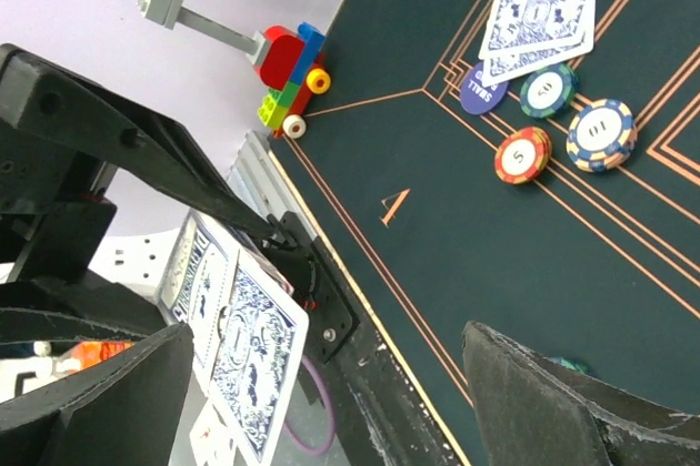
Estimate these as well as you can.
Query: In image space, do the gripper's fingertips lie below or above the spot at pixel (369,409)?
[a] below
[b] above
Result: b
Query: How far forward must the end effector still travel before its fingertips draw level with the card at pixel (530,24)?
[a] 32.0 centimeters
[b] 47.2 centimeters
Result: a
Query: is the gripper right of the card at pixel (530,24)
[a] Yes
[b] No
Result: b
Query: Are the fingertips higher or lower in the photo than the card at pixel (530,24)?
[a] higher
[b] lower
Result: b
